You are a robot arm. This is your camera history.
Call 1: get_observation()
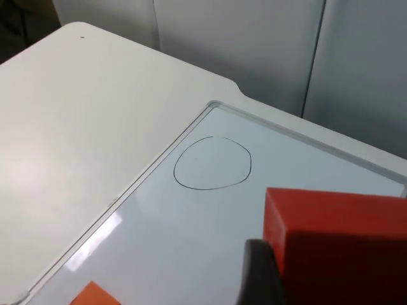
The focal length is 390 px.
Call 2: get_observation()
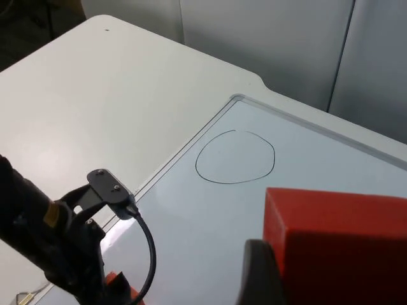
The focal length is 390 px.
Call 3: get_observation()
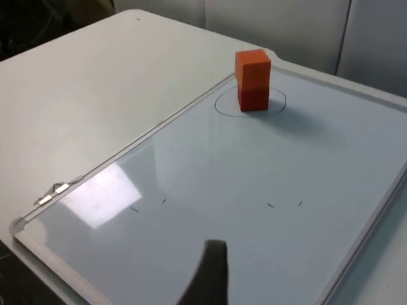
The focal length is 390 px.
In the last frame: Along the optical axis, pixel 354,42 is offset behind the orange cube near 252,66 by eighteen centimetres.
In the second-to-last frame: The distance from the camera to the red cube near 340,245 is nine centimetres.
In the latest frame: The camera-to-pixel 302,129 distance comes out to sixty-seven centimetres.
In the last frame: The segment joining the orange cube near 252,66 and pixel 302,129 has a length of fourteen centimetres.
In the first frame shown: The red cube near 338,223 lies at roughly ten centimetres from the camera.
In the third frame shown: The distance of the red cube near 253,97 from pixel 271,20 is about thirty-four centimetres.
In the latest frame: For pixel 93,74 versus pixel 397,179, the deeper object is pixel 93,74.
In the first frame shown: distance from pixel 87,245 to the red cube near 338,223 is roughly fifty-three centimetres
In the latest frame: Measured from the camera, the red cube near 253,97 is sixty-nine centimetres away.
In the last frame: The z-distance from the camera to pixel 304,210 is fifty-three centimetres.
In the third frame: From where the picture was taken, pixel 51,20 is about three hundred three centimetres away.
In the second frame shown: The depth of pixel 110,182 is forty-three centimetres.
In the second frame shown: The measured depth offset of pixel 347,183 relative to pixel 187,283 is ten centimetres.
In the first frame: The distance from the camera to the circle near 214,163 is sixty-seven centimetres.
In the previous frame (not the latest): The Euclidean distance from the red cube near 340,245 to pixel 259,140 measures sixty centimetres.
